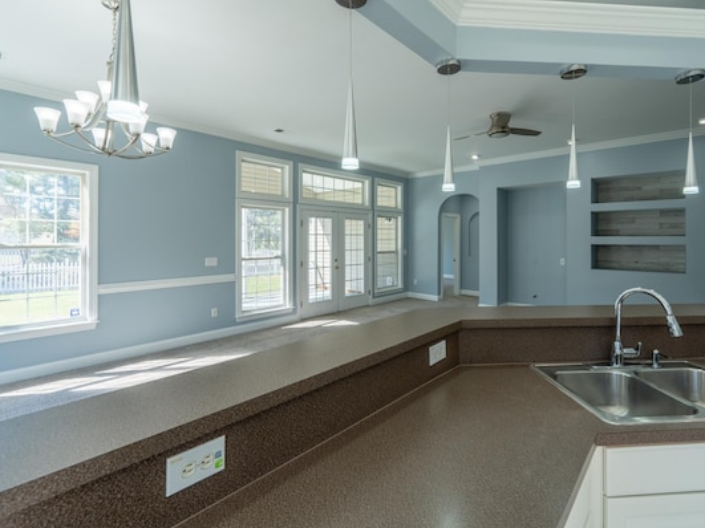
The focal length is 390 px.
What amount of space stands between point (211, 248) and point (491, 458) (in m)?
4.91

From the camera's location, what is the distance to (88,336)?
14.1ft

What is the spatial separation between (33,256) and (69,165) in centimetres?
97

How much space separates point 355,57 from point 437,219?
5391 mm

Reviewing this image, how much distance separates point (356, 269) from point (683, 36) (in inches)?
237

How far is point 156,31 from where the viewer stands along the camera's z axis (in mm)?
2787

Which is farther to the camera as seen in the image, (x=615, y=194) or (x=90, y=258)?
(x=615, y=194)

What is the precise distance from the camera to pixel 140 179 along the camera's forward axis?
181 inches

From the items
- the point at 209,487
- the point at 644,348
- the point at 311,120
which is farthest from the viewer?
the point at 311,120

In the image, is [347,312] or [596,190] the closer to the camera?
[596,190]

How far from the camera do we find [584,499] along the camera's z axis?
101cm

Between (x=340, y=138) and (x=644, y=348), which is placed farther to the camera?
(x=340, y=138)

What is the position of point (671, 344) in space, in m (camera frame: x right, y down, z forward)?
(1.55, 0.39, 1.79)

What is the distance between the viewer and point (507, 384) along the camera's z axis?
1.54m

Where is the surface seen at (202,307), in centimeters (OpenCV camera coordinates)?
(-195, 56, 524)

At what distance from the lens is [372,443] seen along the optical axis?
109 centimetres

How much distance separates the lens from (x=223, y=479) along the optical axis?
34.5 inches

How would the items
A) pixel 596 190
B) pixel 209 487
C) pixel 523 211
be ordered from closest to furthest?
pixel 209 487
pixel 596 190
pixel 523 211

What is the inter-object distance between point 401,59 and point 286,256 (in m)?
3.82

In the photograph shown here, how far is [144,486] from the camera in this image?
0.76 metres

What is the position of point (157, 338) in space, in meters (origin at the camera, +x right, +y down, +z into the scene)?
(-2.33, 0.90, 4.84)

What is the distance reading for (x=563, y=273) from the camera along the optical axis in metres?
6.51

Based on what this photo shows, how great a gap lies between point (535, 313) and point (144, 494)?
5.84 ft
